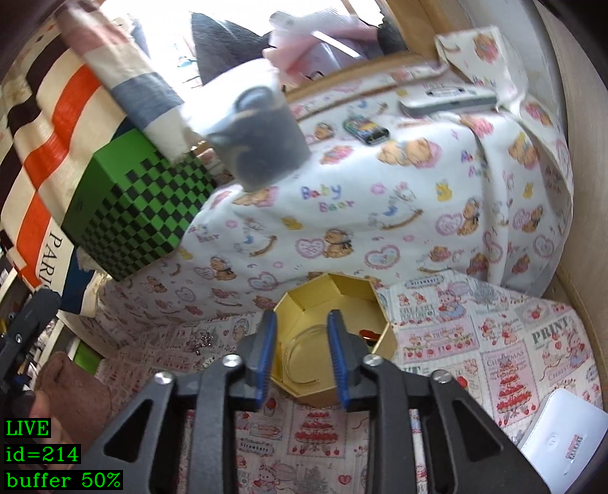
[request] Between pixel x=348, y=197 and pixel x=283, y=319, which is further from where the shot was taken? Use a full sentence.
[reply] From the camera's viewpoint, the farther of pixel x=283, y=319 and pixel x=348, y=197 is pixel x=283, y=319.
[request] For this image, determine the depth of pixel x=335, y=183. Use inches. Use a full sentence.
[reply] Pixel x=335, y=183 has a depth from the camera of 6.6 inches.
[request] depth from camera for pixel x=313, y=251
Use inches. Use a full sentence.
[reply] Pixel x=313, y=251 lies at roughly 8.8 inches from the camera.
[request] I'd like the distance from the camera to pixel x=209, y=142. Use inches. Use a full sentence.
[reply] In this image, the depth of pixel x=209, y=142 is roughly 6.9 inches.
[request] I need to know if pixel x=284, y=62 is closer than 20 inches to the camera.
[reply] Yep.
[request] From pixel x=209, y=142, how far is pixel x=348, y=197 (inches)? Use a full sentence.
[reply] The distance of pixel x=209, y=142 from pixel x=348, y=197 is about 5.1 inches.
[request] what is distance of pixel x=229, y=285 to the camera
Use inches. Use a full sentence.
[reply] Seen from the camera, pixel x=229, y=285 lies at a depth of 10.6 inches.
